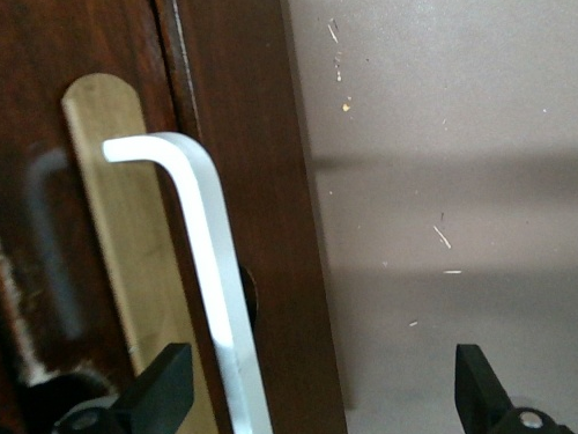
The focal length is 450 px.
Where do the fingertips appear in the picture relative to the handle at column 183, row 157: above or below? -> below
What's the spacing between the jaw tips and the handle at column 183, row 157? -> approx. 8.6 centimeters
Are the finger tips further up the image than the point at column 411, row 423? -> yes
